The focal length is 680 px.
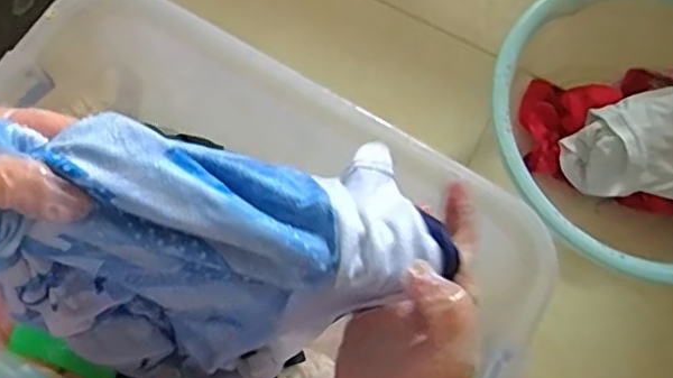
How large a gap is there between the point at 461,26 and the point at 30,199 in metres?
0.78

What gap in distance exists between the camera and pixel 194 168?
1.029 feet

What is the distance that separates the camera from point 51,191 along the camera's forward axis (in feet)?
0.95

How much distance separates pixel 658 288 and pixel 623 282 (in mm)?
41

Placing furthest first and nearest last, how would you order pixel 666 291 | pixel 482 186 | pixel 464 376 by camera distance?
pixel 666 291 → pixel 482 186 → pixel 464 376

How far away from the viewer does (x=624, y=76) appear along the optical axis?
0.91 meters

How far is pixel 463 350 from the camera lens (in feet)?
0.98

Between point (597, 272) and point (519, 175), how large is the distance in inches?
7.93

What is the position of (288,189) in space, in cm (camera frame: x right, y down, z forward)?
(-2.3, 0.0, 32.6)

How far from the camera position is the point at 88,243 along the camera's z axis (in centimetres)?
32.4

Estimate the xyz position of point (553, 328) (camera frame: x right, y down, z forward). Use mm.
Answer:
(267, 172, 847)

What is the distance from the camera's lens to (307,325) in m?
0.54

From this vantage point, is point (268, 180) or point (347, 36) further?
point (347, 36)

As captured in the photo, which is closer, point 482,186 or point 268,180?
point 268,180

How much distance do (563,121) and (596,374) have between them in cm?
31.3

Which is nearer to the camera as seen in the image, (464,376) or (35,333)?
(464,376)

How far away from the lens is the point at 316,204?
32.4cm

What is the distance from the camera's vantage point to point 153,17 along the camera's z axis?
0.59m

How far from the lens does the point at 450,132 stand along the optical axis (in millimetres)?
910

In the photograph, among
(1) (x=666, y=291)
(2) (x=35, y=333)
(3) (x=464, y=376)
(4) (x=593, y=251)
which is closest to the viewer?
(3) (x=464, y=376)

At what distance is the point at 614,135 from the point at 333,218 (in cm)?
59.0

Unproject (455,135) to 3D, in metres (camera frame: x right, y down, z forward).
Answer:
(0.158, -0.071, 0.911)
